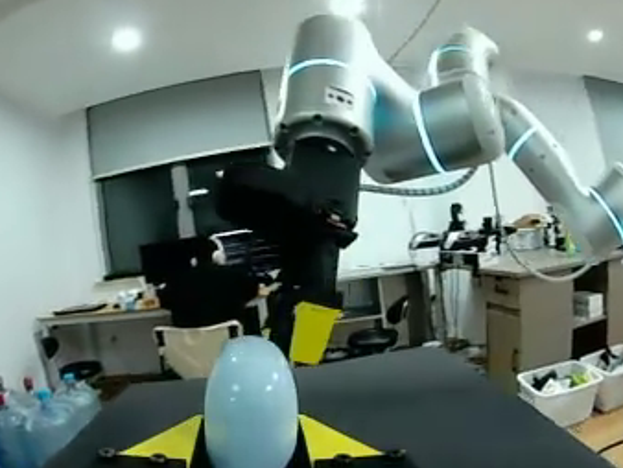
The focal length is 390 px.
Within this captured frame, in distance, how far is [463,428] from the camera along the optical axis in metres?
0.42

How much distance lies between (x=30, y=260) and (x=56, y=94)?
135.6 centimetres

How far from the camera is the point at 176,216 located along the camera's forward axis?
123.75 inches

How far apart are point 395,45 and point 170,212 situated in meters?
2.33

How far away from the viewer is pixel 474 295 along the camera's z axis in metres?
2.32

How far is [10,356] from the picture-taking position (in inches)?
73.23

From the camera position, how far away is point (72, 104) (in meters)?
2.75

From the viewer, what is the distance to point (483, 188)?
300.3 cm

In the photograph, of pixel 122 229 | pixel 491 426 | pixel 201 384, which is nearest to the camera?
pixel 491 426

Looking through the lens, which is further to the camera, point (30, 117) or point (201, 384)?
point (30, 117)

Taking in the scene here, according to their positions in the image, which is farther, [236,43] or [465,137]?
[236,43]

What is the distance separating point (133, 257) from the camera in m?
3.11

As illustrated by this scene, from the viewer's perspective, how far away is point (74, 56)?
6.725 ft

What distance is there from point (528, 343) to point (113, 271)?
10.411 ft

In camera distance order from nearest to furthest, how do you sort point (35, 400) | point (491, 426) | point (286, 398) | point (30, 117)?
point (286, 398), point (491, 426), point (35, 400), point (30, 117)

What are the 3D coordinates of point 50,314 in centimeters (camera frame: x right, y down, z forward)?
(-192.9, 57.1, 237.5)

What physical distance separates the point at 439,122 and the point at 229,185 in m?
0.24

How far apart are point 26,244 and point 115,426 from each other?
2484 mm

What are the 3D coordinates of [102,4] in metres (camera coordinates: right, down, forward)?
(-1.076, -1.318, 1.646)

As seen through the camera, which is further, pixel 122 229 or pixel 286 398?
pixel 122 229

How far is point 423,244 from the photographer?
2464mm

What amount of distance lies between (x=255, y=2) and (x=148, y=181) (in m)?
1.83

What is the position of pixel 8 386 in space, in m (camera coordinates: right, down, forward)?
(-1.896, 0.940, 1.761)
